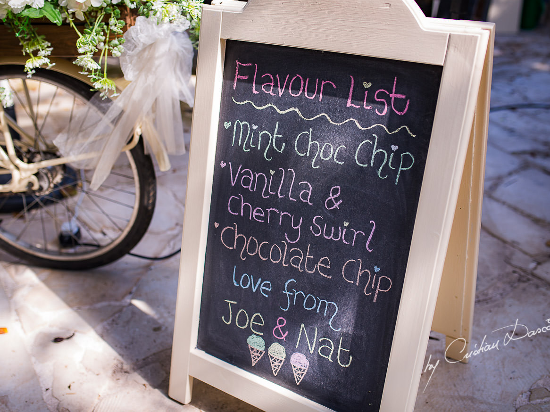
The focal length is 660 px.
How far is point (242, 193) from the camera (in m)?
1.47
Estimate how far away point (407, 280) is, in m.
1.33
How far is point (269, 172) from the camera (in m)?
1.43
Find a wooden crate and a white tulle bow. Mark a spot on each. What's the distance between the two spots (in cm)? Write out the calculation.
Wooden crate: at (11, 45), depth ≈ 169.4 cm
White tulle bow: at (140, 100), depth ≈ 168.1 cm
Offset in the image plane ≈ 36.3 cm
Depth offset = 169.4 − 168.1 = 1.3 cm
Total distance = √(offset in the image plane² + depth offset²) = √(36.3² + 1.3²) = 36.3 cm
